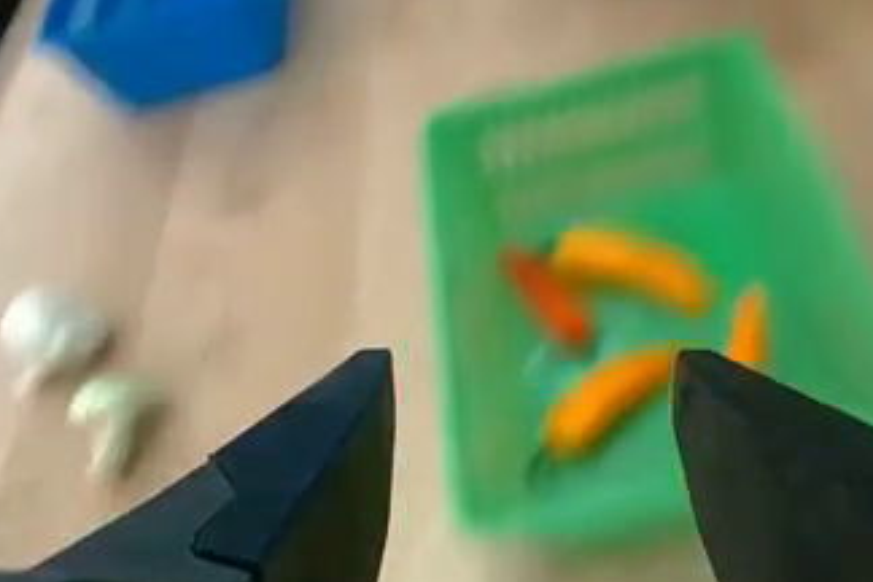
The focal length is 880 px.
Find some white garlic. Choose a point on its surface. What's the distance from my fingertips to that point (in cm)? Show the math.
Where the fingertips would meet: pixel (540, 404), depth ≈ 11.0 cm
White garlic: pixel (55, 332), depth ≈ 33.3 cm
Forward = object depth - fingertip depth = 33.3 - 11.0 = 22.3 cm
Right of the fingertips ≈ -16.5 cm
Down from the fingertips ≈ 1.2 cm
Straight-line distance = √(forward² + right² + down²) = √(22.3² + (-16.5)² + 1.2²) = 27.8 cm
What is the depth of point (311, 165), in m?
0.391
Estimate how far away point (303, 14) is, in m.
0.468
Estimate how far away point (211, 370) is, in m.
0.333
